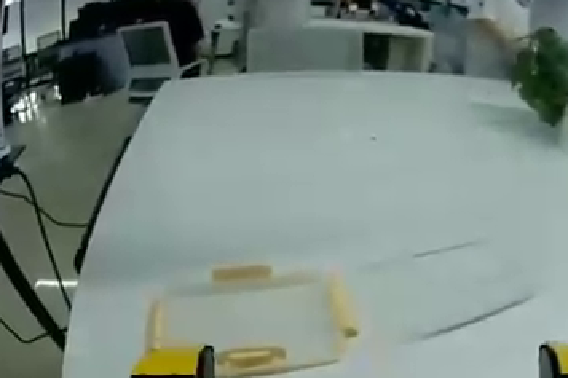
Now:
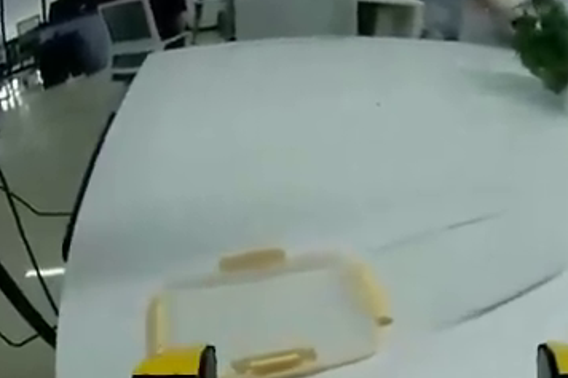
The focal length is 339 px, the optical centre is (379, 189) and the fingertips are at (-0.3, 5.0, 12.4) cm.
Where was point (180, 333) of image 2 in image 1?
[171, 331]
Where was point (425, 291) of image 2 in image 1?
[393, 308]
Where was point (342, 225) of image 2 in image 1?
[325, 248]
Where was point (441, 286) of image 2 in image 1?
[410, 305]
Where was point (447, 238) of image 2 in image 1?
[425, 262]
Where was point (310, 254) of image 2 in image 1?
[293, 272]
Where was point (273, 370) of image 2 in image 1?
[250, 364]
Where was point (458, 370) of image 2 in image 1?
out of view
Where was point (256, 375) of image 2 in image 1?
[234, 367]
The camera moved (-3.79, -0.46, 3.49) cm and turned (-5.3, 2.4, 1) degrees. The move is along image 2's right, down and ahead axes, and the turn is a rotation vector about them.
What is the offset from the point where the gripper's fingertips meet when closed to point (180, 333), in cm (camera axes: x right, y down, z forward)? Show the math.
Same point in image 1: (171, 331)
Lens distortion: too large to triangulate
Estimated depth: about 22.4 cm
Right of the camera: about -16.2 cm
Down from the camera: about 11.8 cm
Offset = (right, down, depth) - fingertips = (-16.2, 11.8, 22.4) - (-0.3, 5.0, 12.4) = (-15.9, 6.8, 10.0) cm
Between the fingers? no
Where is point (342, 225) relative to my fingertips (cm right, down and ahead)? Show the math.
Same point in image 1: (325, 248)
Lens distortion: small
Corrected for the turn = (325, 248) rotated by (5.3, -2.4, -1) degrees = (312, 217)
Shift in x = 312 - 342 = -30 px
Pixels from centre = 312 - 379 = -67 px
Depth = (focal length * move right - pixels from centre * move ahead) / shift = (339 * (-3.79) - (-67) * 3.49) / (-30) = (-1284.81 - (-233.83)) / (-30) = -1050.98 / (-30) = 35.0 cm
Right of the camera = (x - centre x) * depth / focal length = (342 - 379) * 35.0 / 339 = -3.8 cm
Down from the camera = (y - centre y) * depth / focal length = (225 - 189) * 35.0 / 339 = 3.7 cm
Offset = (right, down, depth) - fingertips = (-3.8, 3.7, 35.0) - (-0.3, 5.0, 12.4) = (-3.5, -1.3, 22.6) cm
Between the fingers? no
